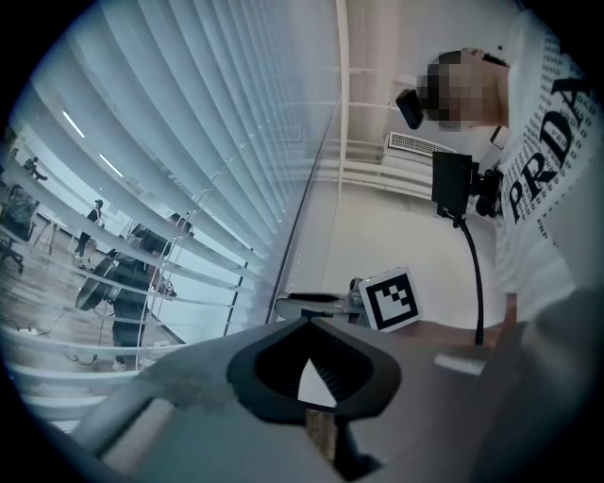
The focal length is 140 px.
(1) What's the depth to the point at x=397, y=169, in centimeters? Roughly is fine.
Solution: approx. 164 cm
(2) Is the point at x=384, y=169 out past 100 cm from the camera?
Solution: yes
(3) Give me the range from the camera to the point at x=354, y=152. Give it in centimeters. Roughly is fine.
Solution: approx. 203 cm
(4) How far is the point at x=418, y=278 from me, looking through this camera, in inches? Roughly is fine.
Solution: approx. 62 in
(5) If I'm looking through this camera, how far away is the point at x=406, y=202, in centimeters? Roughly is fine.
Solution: approx. 213 cm
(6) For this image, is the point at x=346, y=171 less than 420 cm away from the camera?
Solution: yes
